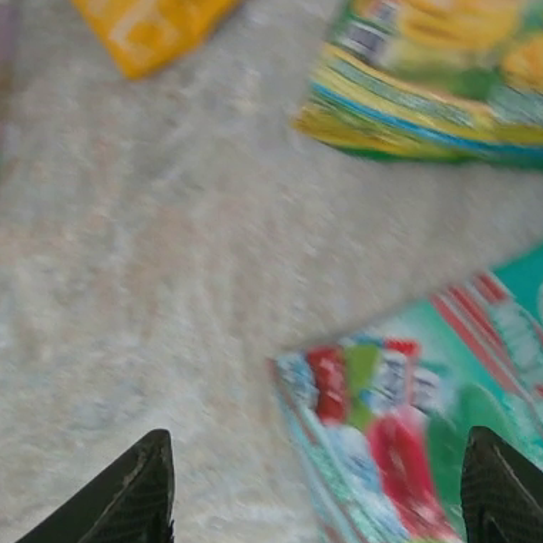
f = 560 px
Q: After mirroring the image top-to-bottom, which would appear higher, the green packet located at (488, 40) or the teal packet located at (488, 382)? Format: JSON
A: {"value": "the teal packet"}
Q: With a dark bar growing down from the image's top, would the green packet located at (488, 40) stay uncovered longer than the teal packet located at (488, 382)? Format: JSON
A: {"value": "no"}
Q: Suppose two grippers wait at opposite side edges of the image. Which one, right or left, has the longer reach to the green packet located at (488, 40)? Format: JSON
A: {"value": "left"}
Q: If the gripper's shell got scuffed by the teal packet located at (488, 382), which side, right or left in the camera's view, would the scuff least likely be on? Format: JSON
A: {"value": "left"}
